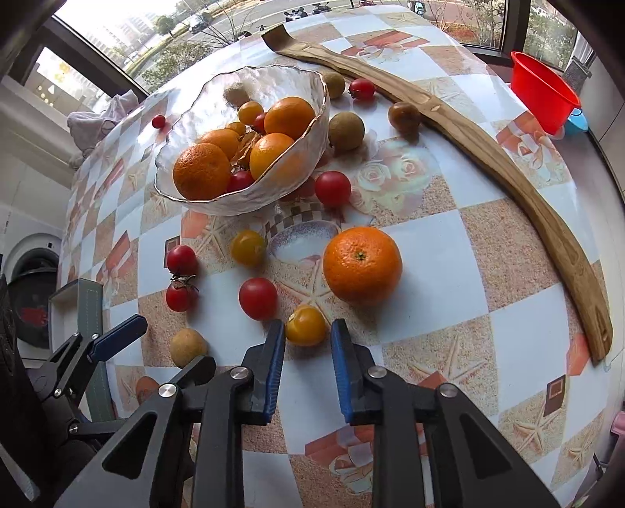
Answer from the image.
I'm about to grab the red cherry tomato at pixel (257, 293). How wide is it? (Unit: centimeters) 2.2 centimeters
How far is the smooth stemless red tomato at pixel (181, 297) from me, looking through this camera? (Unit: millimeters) 146 millimeters
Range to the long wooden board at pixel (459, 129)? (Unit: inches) 4.6 inches
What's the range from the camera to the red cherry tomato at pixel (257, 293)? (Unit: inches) 5.0 inches
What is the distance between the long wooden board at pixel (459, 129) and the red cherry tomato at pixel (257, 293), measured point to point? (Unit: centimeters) 16.8 centimeters
